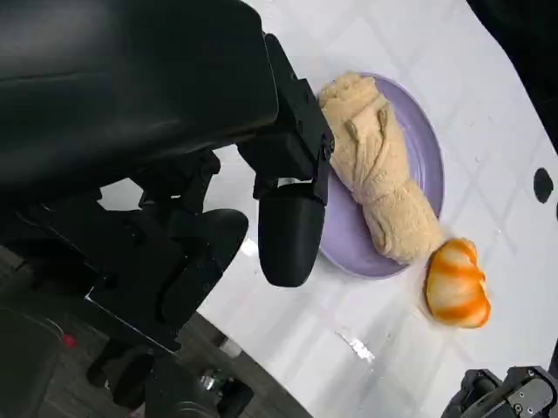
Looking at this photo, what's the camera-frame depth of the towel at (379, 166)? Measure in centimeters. ~29.2 cm
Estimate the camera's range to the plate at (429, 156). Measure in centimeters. ~37.7 cm
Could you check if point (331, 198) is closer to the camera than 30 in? yes
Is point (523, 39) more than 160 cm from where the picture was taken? no
